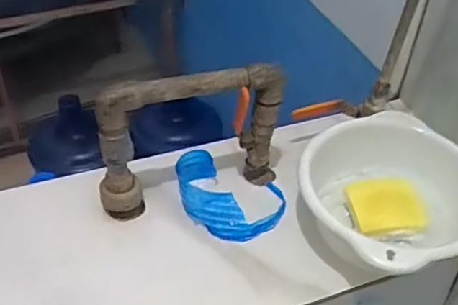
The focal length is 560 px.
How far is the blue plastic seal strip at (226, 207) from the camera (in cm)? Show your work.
Opposite edges: (175, 164), (281, 217)
Physical span: about 13.7 cm
Span in the image = sqrt((281 - 175)^2 + (217 - 164)^2) = 119 px
Depth = focal length * physical span / span in the image = 560 * 13.7 / 119 = 64.5 cm
